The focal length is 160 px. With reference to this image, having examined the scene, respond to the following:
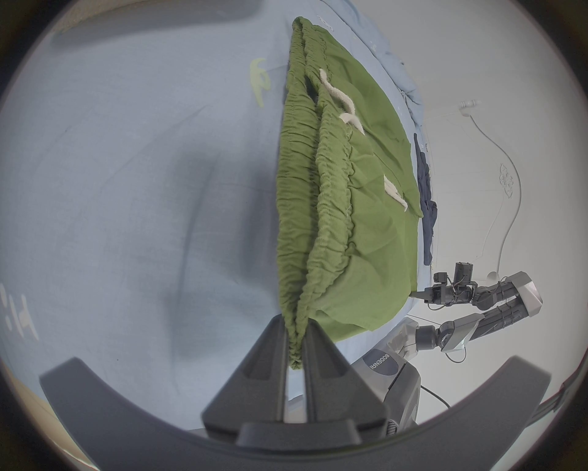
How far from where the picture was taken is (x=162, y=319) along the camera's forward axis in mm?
61

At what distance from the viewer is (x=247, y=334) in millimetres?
93

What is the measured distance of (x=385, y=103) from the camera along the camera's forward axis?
0.607 ft

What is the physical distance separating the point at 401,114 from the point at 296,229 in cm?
68.3

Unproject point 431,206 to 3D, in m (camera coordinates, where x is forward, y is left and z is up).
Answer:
(0.580, -0.618, 0.133)

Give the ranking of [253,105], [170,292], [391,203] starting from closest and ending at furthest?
[170,292] → [253,105] → [391,203]

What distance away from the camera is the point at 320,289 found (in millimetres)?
82

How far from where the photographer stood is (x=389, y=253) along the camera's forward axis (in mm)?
114

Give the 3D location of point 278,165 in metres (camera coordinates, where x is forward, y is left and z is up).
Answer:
(0.108, 0.013, 0.051)

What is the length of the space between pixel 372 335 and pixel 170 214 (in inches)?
12.33

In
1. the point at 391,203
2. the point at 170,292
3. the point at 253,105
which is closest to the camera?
the point at 170,292

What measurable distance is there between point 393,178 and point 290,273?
24.0 centimetres

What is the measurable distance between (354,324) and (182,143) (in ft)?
0.585

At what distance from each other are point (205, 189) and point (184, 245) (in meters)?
0.032

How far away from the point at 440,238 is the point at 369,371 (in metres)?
0.984

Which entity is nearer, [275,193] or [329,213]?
[329,213]

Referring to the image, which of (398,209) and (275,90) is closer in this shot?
(275,90)

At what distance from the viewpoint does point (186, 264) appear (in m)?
0.072

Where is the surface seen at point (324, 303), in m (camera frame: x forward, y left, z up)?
(0.088, -0.016, -0.039)

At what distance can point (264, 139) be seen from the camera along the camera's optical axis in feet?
0.327

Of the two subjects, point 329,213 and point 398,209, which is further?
point 398,209

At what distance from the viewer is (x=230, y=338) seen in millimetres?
85

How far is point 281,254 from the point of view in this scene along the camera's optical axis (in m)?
0.089
